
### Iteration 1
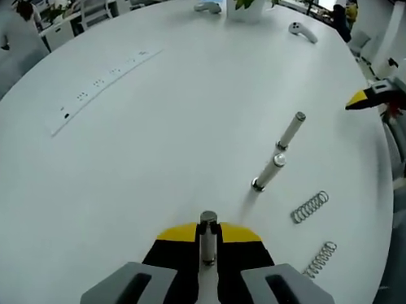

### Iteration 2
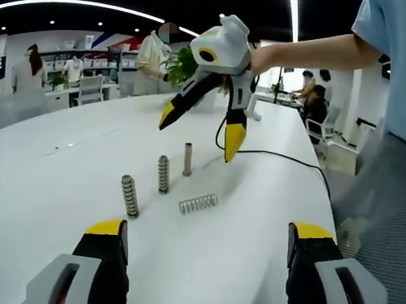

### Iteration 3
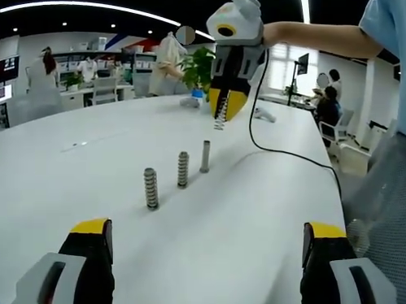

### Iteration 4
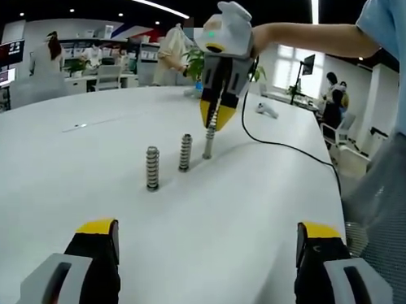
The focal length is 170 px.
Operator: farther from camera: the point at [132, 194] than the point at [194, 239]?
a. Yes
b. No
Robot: a.
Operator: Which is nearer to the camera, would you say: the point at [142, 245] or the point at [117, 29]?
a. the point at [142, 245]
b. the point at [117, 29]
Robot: a.
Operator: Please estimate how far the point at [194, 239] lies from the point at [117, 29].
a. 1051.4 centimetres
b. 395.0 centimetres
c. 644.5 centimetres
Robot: c.
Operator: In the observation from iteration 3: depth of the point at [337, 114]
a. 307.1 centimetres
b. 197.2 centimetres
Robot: b.
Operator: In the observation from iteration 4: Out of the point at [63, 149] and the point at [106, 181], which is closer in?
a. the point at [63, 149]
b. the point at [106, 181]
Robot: b.
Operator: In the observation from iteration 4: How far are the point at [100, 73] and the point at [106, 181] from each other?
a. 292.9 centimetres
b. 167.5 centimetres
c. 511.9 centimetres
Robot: a.
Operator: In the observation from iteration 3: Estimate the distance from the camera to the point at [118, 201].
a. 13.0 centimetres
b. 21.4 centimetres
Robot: b.
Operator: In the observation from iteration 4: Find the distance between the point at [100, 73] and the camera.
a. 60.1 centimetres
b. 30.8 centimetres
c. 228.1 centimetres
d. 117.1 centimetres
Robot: c.
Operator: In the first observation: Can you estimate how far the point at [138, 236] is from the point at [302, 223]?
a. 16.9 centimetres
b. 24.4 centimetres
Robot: a.
